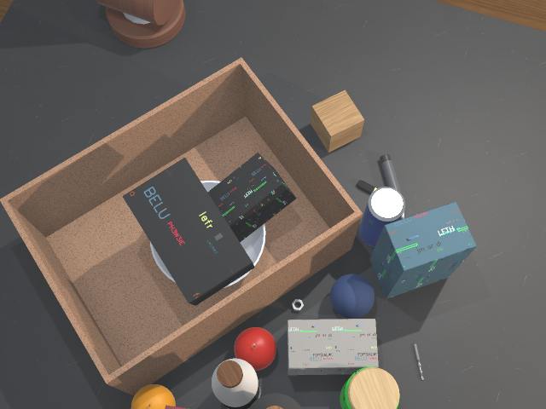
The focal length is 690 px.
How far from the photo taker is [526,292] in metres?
1.068

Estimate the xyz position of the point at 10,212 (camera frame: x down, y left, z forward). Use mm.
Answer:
(11, 359, 942)

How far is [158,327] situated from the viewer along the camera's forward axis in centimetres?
105.2

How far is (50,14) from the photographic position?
1.258 metres

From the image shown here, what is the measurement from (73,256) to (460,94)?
2.307ft

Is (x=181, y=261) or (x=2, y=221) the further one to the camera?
(x=2, y=221)

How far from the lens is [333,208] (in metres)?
1.021

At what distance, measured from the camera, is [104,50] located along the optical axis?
122.9 centimetres

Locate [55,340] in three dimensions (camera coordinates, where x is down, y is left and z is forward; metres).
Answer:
(0.208, 0.331, 1.050)

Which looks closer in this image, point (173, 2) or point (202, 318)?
point (202, 318)

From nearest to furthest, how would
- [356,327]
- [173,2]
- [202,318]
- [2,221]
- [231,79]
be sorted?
1. [202,318]
2. [356,327]
3. [231,79]
4. [2,221]
5. [173,2]

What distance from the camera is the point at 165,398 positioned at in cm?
96.9

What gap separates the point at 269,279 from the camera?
3.026ft

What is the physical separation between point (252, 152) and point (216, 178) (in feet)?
0.248

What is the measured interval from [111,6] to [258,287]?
57.0cm

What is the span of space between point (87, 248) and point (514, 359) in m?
0.681

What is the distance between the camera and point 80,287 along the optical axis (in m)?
1.076
